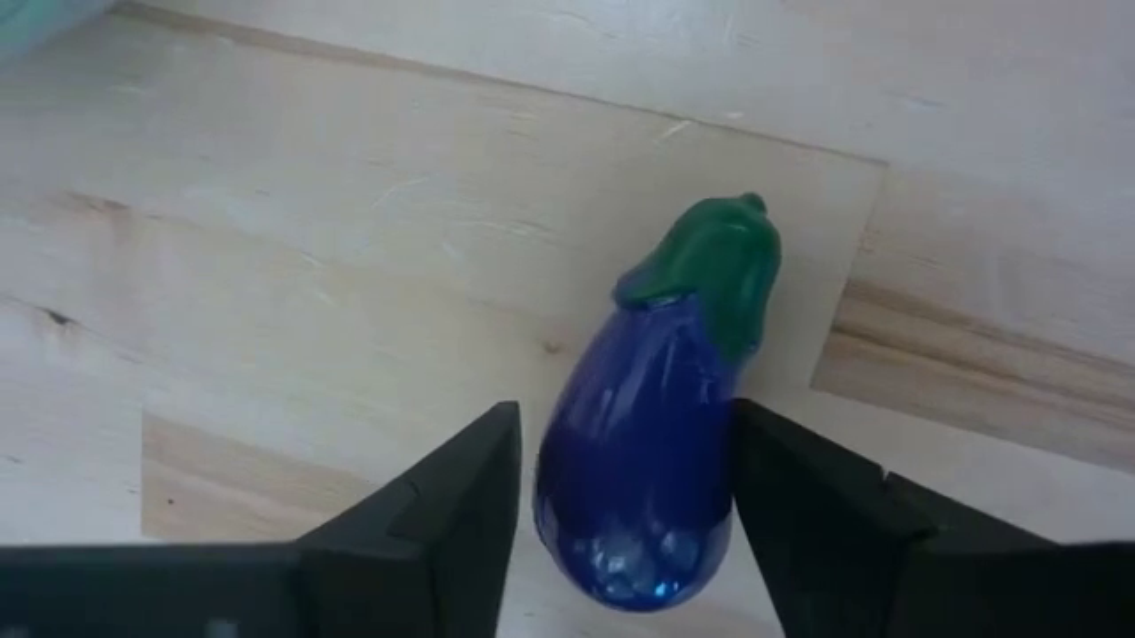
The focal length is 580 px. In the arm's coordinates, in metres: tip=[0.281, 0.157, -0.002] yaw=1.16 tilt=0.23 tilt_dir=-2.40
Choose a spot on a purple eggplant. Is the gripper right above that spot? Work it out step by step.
Purple eggplant: at (660, 449)
Going straight down, the gripper lands at: (624, 421)
Gap right in the picture ≈ 0.007 m
Gap up in the picture ≈ 0.003 m
Picture right, in the arm's axes = (cos(yaw), sin(yaw)) = (cos(1.16), sin(1.16)) = (0.399, 0.917)
Picture up, in the arm's axes = (-sin(yaw), cos(yaw)) = (-0.917, 0.399)
Move = gap right * picture right + gap up * picture up = 0.007 * (0.399, 0.917) + 0.003 * (-0.917, 0.399) = (0.000, 0.008) m
New position = tip + move = (0.281, 0.157) + (0.000, 0.008) = (0.281, 0.165) m
Length of the move = sqrt(0.000^2 + 0.008^2) = 0.008 m
Lined up (within 0.02 m)? 0.008 < 0.02, so yes
